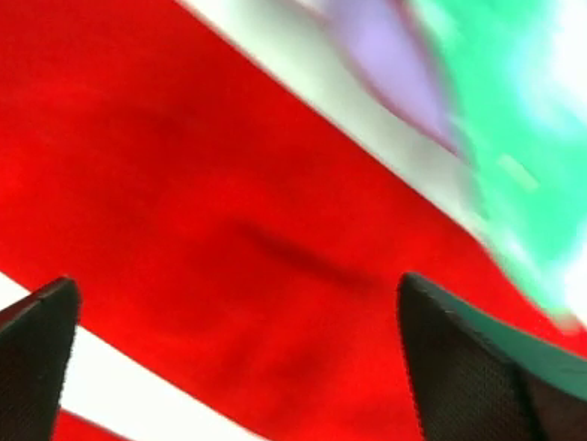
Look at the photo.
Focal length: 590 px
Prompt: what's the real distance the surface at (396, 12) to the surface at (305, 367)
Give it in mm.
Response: 221 millimeters

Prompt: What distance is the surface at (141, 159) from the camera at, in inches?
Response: 12.9 inches

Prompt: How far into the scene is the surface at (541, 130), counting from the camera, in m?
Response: 0.261 meters

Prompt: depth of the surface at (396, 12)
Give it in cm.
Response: 25.0 centimeters

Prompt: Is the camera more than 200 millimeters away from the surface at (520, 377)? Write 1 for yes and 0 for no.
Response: 0

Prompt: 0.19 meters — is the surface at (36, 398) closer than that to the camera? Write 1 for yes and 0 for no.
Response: 1

